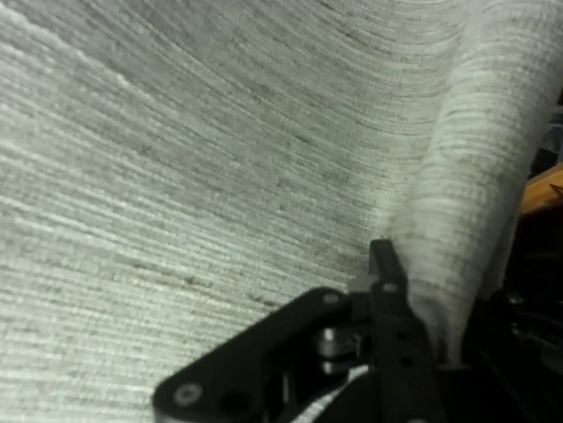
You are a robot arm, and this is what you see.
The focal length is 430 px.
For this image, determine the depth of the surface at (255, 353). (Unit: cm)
9.8
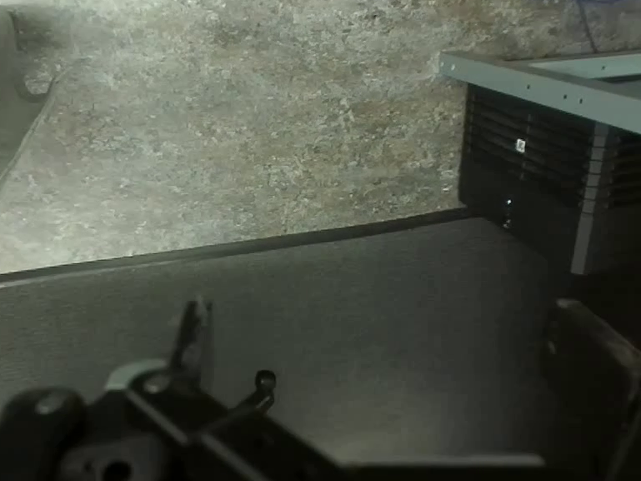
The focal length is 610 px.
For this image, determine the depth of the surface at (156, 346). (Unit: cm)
156.1
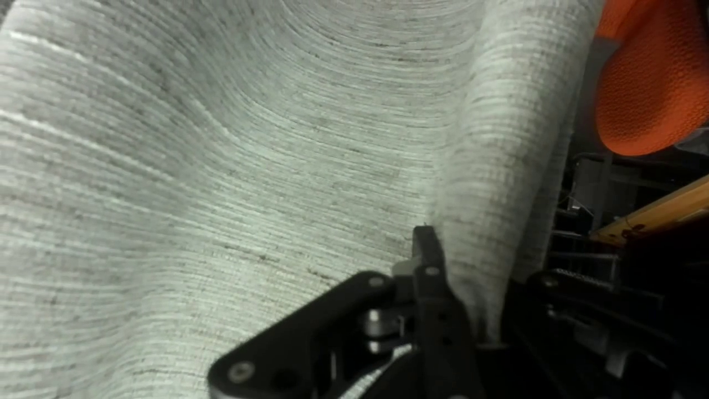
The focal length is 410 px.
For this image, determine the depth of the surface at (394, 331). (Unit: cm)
12.4
